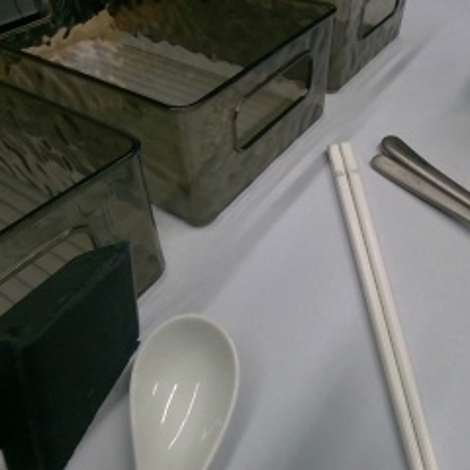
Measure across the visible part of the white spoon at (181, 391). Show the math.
True size ≈ 4.2 cm
Edge pixels: (130, 391), (235, 391)
Size in pixels = 235 - 130 = 105 px
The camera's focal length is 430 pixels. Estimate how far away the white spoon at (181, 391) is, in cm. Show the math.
Depth = focal length × true size / size in pixels = 430 × 4.2 / 105 = 17.2 cm
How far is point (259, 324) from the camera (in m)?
0.202
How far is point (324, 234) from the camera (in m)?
0.243
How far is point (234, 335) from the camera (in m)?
0.198
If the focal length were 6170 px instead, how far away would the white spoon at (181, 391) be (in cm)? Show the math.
Depth = focal length × true size / size in pixels = 6170 × 4.2 / 105 = 246.8 cm
